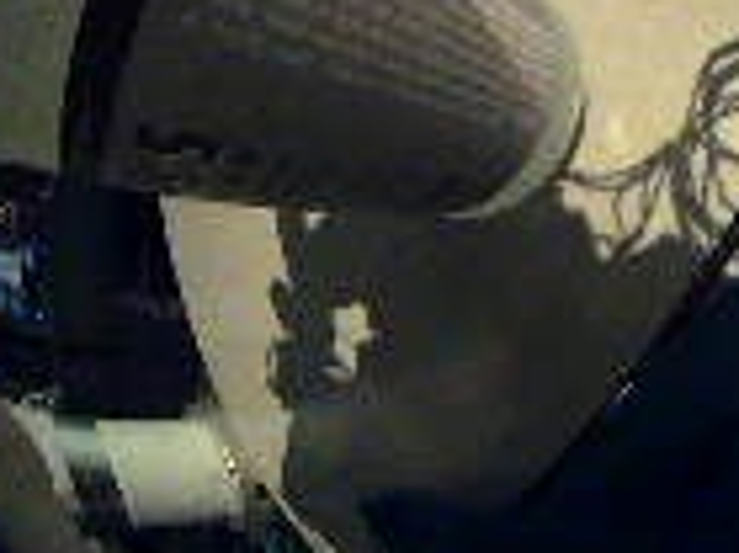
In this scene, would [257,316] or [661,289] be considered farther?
[257,316]

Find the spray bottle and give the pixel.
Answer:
(284,7)

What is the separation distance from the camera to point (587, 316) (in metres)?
0.111

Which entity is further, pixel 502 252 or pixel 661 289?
pixel 502 252

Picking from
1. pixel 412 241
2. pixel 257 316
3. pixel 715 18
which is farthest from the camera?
pixel 257 316

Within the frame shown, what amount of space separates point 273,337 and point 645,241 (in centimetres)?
19.0

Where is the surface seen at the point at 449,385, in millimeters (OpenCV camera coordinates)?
(25, 39, 151)

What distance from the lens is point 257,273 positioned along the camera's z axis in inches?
9.68

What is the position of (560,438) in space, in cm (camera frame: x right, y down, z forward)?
(5.2, 5.4, 12.1)

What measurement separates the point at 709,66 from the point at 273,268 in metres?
0.220

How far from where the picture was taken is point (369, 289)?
17.8 cm

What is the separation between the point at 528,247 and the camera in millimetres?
124

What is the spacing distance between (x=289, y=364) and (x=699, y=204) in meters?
0.197

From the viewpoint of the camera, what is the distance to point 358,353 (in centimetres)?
18.5

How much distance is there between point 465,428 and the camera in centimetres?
14.7

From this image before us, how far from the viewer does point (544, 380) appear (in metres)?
0.123

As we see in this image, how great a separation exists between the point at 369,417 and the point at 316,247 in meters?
0.078

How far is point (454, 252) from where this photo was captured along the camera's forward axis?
0.146 m
